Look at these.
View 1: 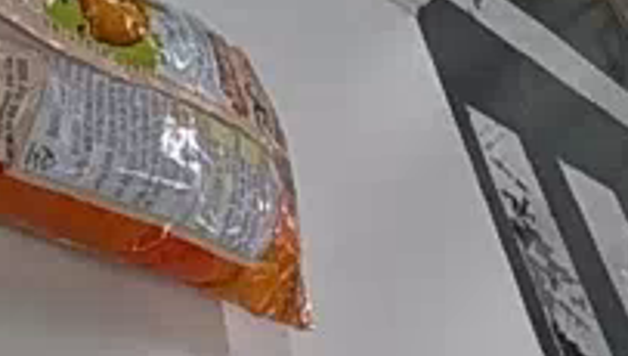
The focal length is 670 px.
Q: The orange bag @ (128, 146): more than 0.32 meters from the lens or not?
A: no
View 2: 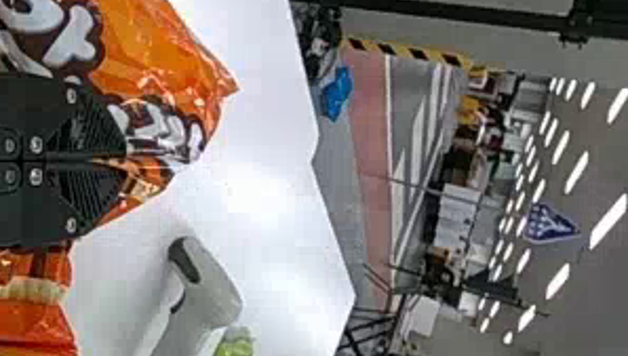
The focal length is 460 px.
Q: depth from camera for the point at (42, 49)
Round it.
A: Around 0.2 meters.
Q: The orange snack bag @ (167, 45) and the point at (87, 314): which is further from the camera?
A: The point at (87, 314) is the more distant one.
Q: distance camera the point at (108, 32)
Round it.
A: Estimated at 0.2 meters.
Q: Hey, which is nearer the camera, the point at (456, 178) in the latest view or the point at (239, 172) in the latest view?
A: The point at (239, 172) in the latest view is closest.
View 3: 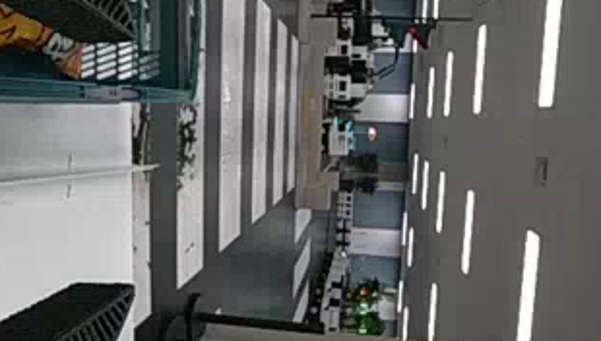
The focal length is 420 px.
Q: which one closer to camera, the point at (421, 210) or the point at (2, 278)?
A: I'd say the point at (2, 278).
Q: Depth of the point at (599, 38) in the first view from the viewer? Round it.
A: 5.8 meters from the camera.
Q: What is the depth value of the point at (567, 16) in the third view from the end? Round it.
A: Around 5.4 meters.
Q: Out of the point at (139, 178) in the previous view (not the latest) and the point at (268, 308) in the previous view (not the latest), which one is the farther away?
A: The farther one is the point at (268, 308) in the previous view (not the latest).
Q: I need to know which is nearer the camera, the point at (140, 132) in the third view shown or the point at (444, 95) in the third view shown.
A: The nearer one is the point at (140, 132) in the third view shown.
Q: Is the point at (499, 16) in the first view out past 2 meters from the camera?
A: yes
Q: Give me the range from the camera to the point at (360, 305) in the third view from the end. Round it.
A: Approximately 0.4 meters.
